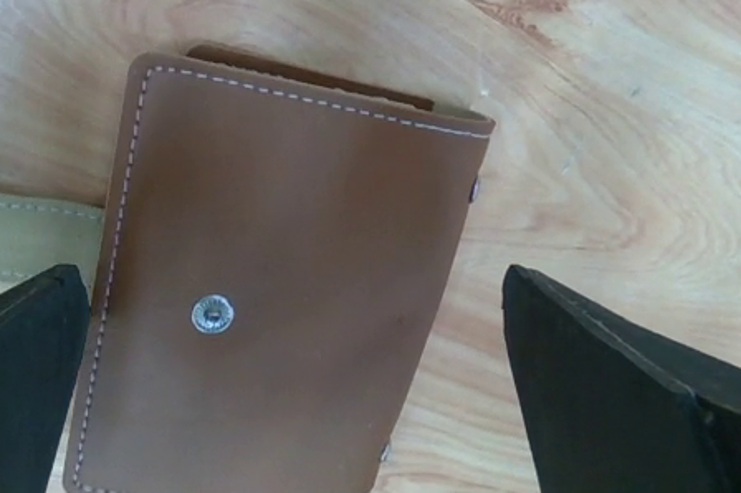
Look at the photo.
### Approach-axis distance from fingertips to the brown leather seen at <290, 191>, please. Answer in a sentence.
Moving straight along its axis, the tool tip reaches the level of the brown leather seen at <290, 191> after 14mm.

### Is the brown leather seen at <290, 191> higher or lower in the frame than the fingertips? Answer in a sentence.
The brown leather seen at <290, 191> is higher in the frame.

